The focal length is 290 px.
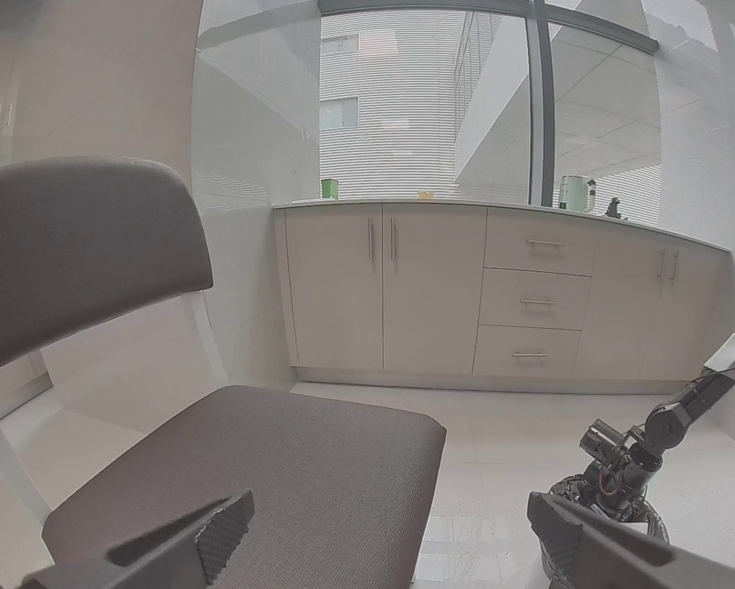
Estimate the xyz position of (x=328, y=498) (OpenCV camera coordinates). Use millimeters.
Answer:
(-38, 184, 227)

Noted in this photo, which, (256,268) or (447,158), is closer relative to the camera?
(256,268)

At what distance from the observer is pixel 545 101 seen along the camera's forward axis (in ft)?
3.98

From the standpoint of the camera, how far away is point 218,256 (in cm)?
78.5

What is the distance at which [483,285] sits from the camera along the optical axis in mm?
1052

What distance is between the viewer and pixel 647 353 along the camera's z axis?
3.164 feet

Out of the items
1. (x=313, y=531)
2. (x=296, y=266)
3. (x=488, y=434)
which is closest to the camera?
(x=313, y=531)

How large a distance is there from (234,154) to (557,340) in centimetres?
131.9

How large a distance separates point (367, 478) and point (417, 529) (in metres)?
0.07

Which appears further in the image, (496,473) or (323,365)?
(323,365)

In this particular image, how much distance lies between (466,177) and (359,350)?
1.06m

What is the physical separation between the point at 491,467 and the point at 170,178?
1040mm

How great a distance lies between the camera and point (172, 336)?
2.552ft

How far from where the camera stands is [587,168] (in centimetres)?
128.5

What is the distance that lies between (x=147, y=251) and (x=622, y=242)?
54.79 inches

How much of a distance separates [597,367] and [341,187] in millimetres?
1544

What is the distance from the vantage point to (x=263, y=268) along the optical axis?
103.9 centimetres

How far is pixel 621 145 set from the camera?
3.989ft

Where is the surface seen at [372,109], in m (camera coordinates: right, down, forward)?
(0.019, -1.014, 1.510)

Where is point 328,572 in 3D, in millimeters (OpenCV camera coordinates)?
(-32, 200, 155)

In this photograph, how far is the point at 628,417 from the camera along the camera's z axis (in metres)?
0.91

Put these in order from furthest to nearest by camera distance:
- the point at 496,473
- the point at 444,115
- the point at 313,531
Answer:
the point at 444,115
the point at 496,473
the point at 313,531

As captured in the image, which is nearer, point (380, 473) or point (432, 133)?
point (380, 473)
